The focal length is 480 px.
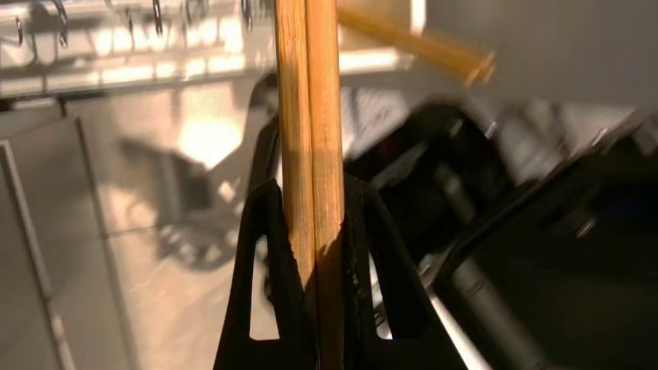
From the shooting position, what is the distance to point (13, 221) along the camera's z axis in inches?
16.57

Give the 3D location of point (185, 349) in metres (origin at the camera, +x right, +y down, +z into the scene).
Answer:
(-0.334, 0.381, 1.040)

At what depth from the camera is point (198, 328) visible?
3.400ft

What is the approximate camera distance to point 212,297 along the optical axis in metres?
1.03

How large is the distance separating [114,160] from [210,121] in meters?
0.20

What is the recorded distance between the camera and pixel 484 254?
1.452 ft

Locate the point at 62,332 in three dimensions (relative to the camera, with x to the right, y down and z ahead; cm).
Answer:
(-29.9, 16.5, 48.9)

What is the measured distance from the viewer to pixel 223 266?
1.01 m

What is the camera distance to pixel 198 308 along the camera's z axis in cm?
102.2

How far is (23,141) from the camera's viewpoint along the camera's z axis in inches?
19.88

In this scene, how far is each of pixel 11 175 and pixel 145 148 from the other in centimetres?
44.6

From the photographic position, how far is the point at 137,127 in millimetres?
868

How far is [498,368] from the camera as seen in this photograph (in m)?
0.43

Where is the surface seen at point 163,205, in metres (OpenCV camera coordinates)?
(-0.340, 0.042, 0.932)
